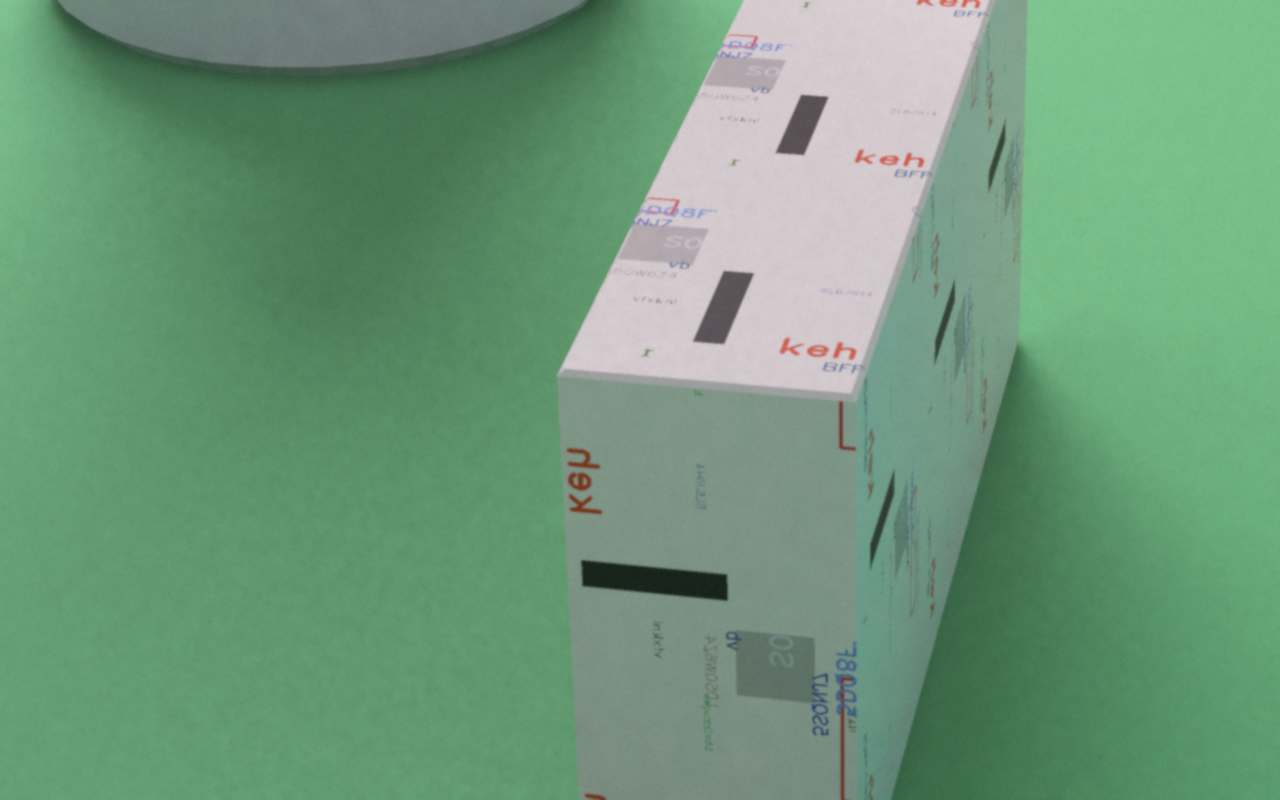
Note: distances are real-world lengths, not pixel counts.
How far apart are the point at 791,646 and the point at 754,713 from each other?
13mm

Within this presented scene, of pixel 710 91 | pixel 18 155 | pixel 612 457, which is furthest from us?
pixel 18 155

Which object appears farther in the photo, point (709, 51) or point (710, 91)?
point (709, 51)

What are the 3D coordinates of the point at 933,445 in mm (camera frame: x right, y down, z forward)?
(45, 7, 528)

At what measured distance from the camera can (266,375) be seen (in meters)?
0.633

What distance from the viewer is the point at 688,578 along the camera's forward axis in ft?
1.534

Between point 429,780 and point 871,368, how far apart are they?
110 mm

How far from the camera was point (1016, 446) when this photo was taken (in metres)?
0.602

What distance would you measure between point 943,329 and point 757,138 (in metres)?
0.043

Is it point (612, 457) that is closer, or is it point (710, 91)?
point (612, 457)

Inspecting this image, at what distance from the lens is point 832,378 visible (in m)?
0.452

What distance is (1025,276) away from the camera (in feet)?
2.151

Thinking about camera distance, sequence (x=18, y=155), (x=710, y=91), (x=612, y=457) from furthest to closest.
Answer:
(x=18, y=155) > (x=710, y=91) > (x=612, y=457)

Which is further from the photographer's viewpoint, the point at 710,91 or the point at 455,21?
the point at 455,21

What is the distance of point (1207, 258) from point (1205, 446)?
0.228 feet

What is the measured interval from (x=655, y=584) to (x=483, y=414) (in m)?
0.153

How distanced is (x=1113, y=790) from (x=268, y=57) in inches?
11.73

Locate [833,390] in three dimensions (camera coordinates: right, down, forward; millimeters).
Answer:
(25, -1, 449)

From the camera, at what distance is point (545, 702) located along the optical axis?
54.1 cm

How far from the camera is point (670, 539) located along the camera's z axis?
46.5 centimetres

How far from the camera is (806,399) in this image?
1.474 ft

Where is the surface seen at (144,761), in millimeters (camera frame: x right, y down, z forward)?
(-76, 55, 531)

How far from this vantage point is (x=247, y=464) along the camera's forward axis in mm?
606
